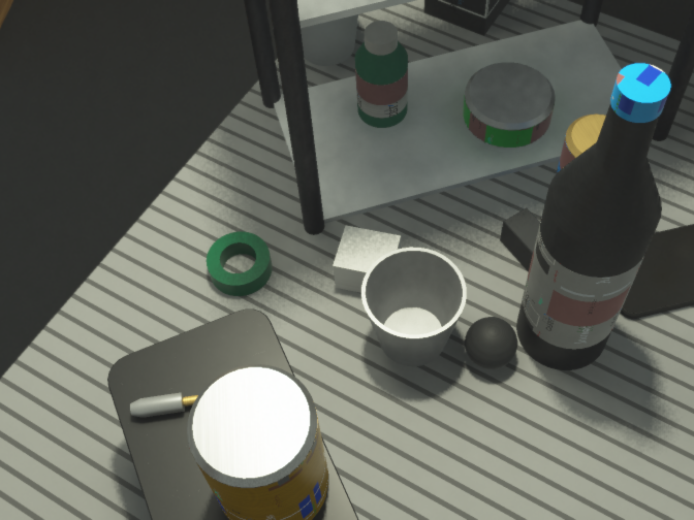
(1) Distance of the bottle located at (381, 76) from the lens?
Solution: 82.0 cm
(2) what is distance of pixel (485, 120) to the camera
Solution: 83.7 cm
(3) Is the block located at (360, 255) nearer than 100 cm to the camera or not? True or false?
Solution: true
(4) How far does the camera sit from pixel (326, 129)?
Solution: 88.2 cm
(5) Let me check the distance from the block located at (360, 255) to the bottle located at (381, 76).
Solution: 17.1 cm
(6) Tell me the distance from the viewpoint to pixel (625, 316).
Solution: 76.3 cm
